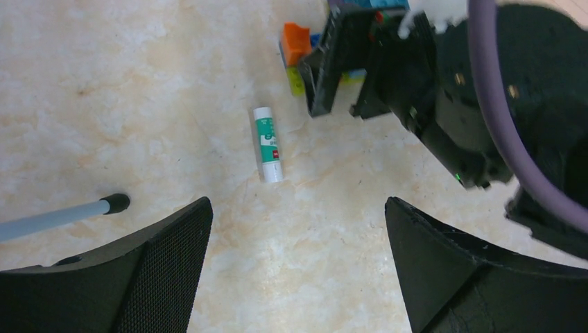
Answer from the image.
Point 329,256 to point 87,100, how far? Use m. A rough figure will do. Digits only.
=> 0.31
Next, the distance between point 267,69 and point 65,67. Use m. A rough figure will do. Digits only.
=> 0.21
Please compare point 127,243 and point 65,67 and say which is nearer to the camera.
=> point 127,243
How far apart are point 127,243 and point 446,175 in real space, point to point? Use m. A rough figure will do. Digits only.
=> 0.37
How far back from the lens is point 267,69? Use m. A rough figure will do. Digits only.
=> 0.34
How far into the scene is point 329,256, counting from the camera? Use m. A rough figure will do. Digits only.
=> 0.34
